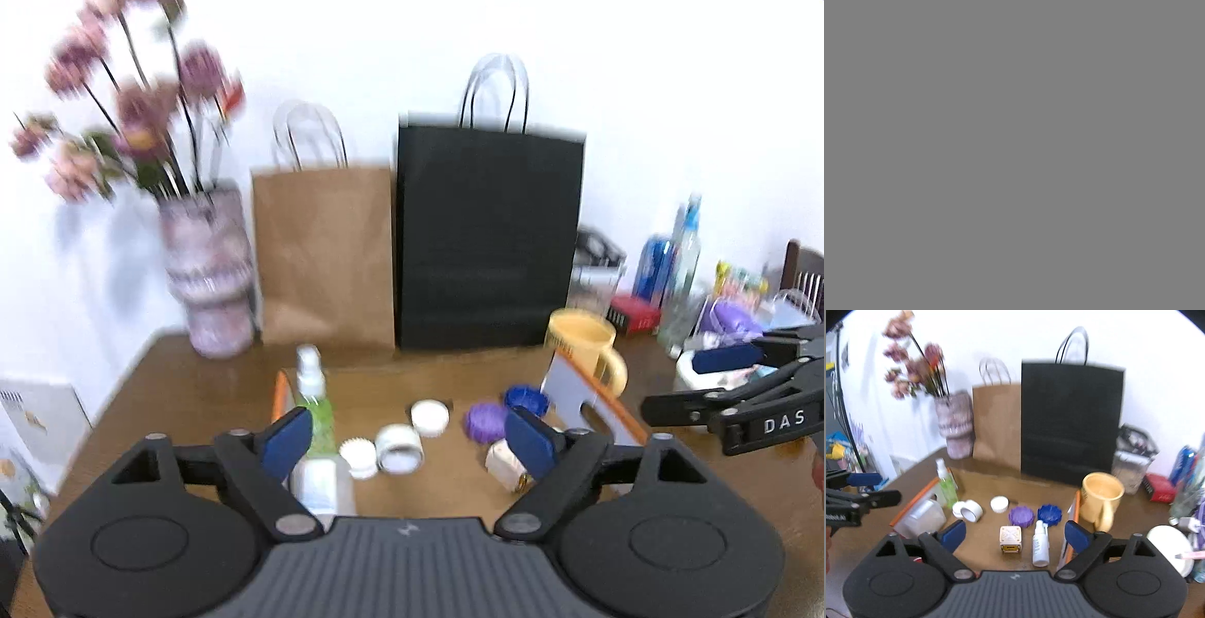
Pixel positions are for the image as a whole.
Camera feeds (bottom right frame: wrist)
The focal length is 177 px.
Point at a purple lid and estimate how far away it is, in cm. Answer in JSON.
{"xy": [1021, 516], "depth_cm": 36.7}
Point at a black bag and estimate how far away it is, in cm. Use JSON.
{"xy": [1070, 421], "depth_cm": 39.9}
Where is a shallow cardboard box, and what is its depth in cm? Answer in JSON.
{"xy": [984, 537], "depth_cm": 34.9}
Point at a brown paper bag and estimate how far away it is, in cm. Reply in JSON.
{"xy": [997, 424], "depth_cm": 53.8}
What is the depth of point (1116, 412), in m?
0.333
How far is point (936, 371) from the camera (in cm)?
42.3
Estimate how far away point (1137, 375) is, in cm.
33.1
